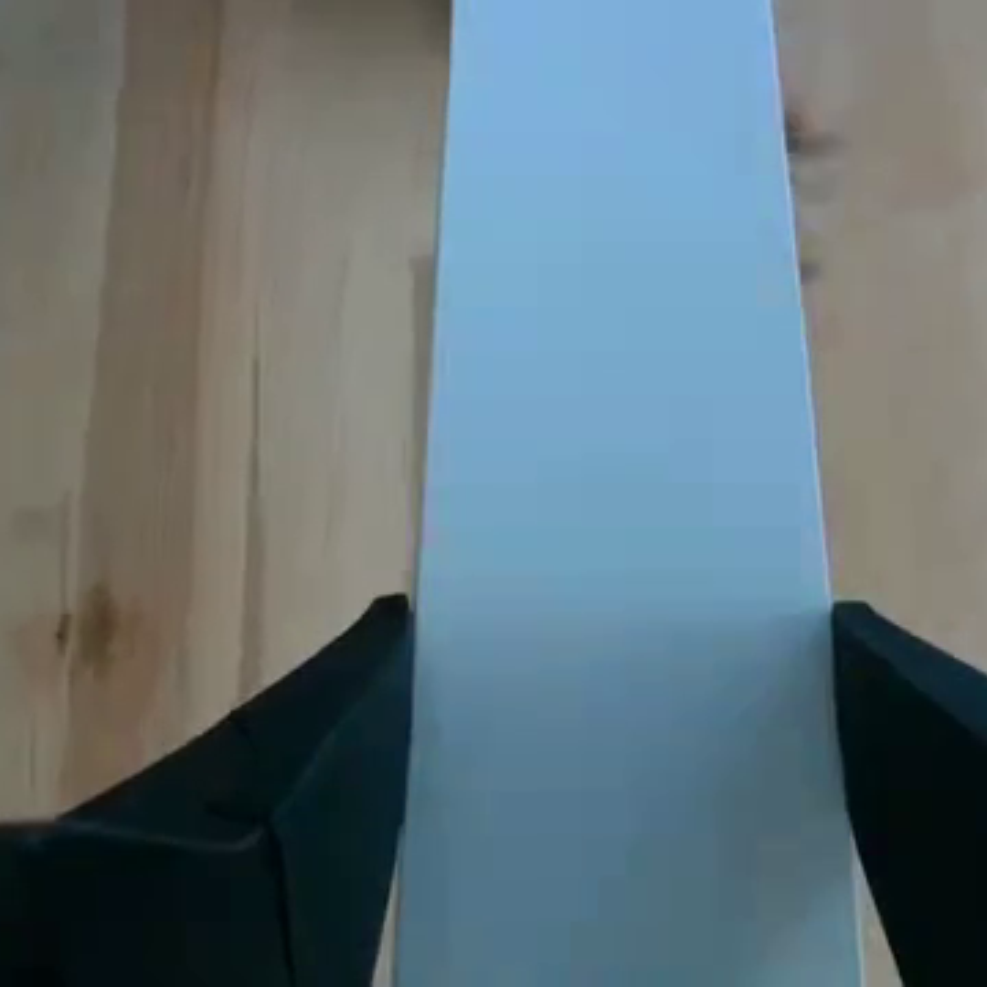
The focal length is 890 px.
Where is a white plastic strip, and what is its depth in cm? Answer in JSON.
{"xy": [626, 837], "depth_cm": 9.1}
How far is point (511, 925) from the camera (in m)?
0.09
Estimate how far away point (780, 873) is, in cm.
9.0
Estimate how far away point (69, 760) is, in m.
0.22
